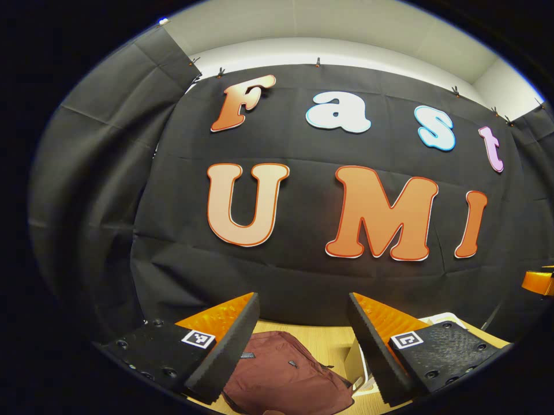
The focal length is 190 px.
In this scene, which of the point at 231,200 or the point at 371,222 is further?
the point at 231,200

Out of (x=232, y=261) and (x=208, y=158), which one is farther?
(x=208, y=158)

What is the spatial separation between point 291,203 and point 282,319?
53.5cm

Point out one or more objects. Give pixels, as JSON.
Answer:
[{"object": "dark red schoolbag", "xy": [286, 377]}]

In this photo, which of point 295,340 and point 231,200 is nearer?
point 295,340

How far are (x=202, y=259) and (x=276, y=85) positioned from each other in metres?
0.992

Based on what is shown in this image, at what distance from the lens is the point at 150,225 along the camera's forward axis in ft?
2.360

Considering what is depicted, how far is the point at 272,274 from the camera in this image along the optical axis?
1.924 feet

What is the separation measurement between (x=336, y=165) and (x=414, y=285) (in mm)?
615

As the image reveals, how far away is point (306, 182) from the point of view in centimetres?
61.9

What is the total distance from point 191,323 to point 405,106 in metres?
1.030

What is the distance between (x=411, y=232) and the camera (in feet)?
1.709

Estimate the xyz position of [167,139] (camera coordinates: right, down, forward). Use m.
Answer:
(-0.556, -0.381, 0.743)

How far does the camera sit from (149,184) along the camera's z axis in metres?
0.727

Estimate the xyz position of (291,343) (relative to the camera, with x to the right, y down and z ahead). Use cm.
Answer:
(2.5, 45.8, 40.4)

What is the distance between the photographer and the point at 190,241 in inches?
27.76

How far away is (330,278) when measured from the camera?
558 mm

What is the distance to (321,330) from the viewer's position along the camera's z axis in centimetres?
58.2
